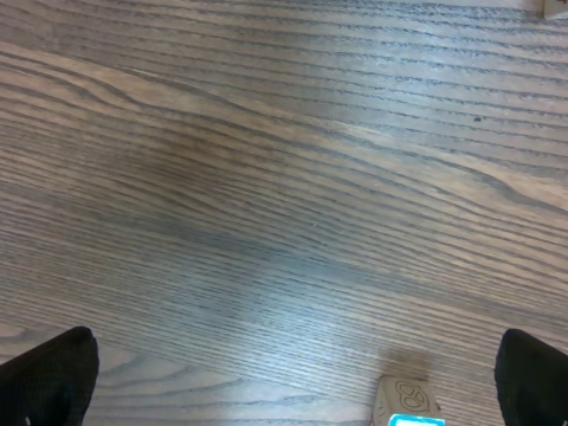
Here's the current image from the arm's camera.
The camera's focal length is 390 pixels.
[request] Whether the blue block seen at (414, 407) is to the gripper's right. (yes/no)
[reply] Yes
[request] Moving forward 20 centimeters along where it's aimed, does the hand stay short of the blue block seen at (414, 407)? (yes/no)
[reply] No
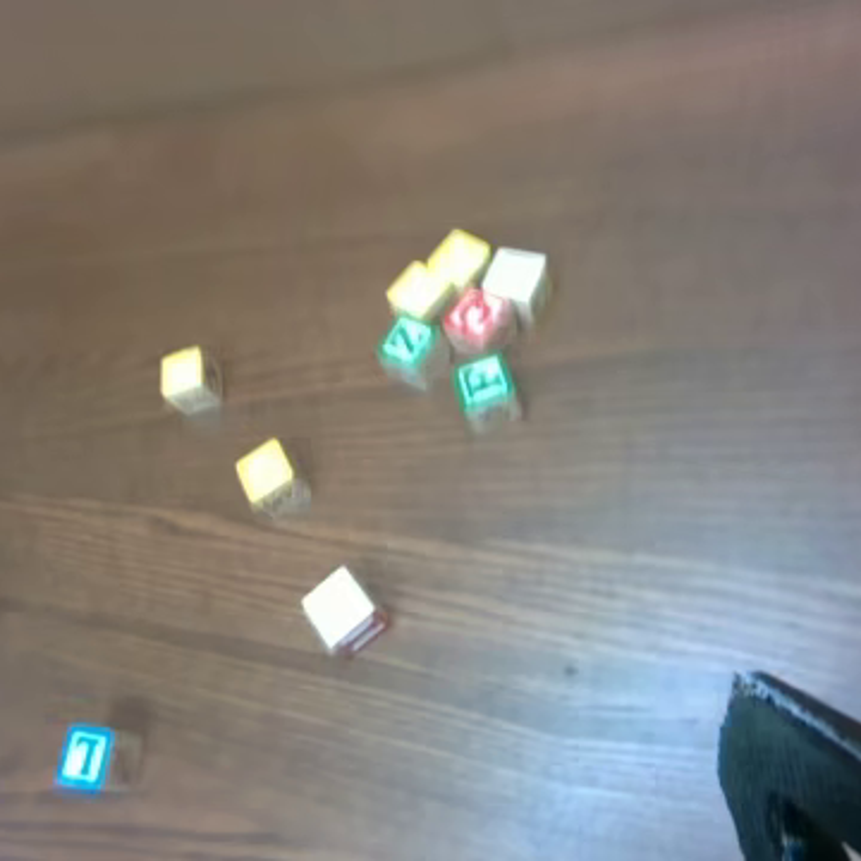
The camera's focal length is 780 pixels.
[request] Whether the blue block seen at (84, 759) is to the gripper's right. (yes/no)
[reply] No
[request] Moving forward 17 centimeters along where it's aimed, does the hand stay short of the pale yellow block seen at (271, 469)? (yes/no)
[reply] Yes
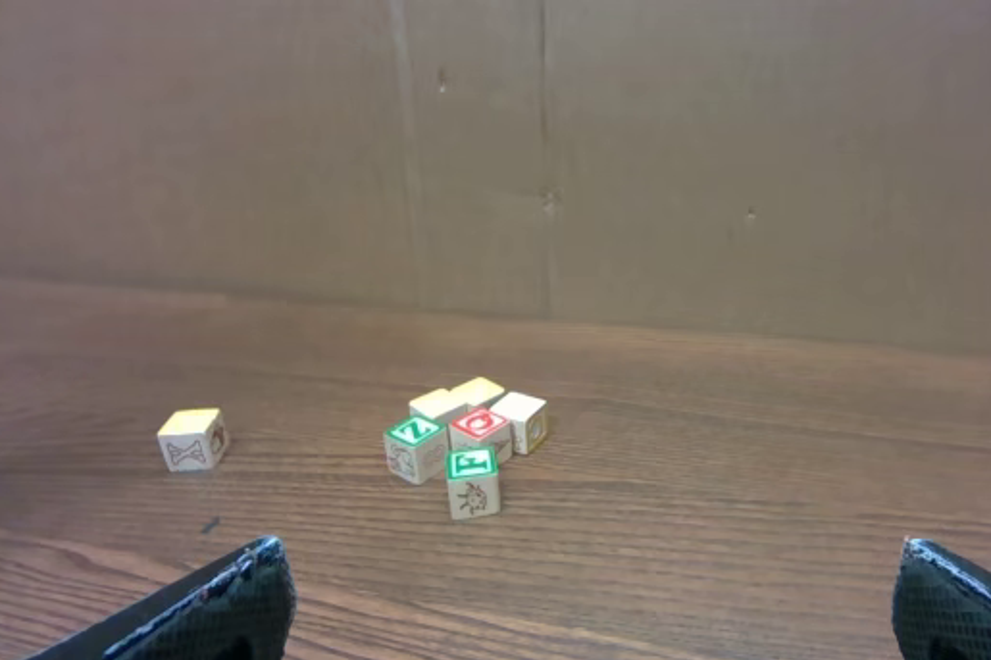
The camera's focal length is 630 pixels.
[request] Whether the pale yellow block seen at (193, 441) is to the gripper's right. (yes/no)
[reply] No
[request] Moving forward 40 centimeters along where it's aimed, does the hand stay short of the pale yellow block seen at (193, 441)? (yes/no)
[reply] No
